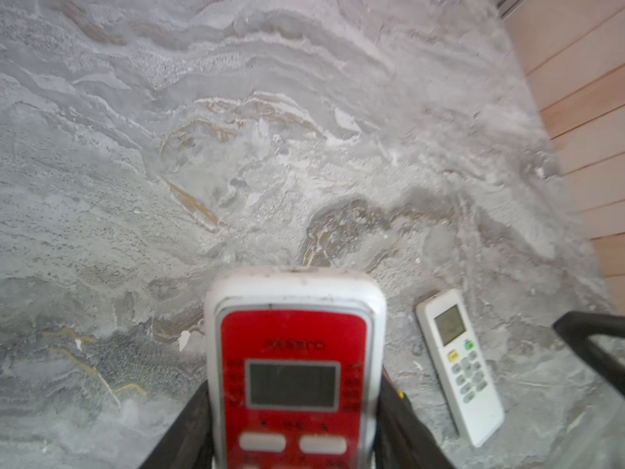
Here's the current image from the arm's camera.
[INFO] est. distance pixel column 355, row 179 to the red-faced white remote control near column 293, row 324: 228 mm.
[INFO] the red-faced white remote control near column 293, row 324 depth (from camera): 73 mm.
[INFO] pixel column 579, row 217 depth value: 474 mm.
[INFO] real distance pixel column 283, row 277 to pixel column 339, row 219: 191 mm.
